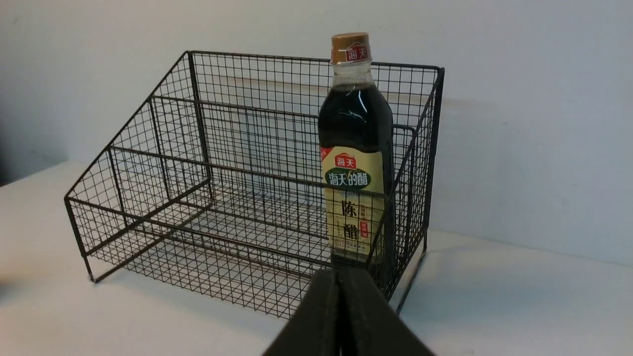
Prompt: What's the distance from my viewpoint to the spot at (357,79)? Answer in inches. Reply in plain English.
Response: Its depth is about 15.5 inches.

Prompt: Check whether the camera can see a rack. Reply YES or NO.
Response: YES

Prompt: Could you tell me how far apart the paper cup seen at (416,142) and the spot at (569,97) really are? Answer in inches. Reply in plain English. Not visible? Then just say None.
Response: None

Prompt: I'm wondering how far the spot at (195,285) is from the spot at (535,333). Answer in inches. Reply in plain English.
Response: They're about 15.9 inches apart.

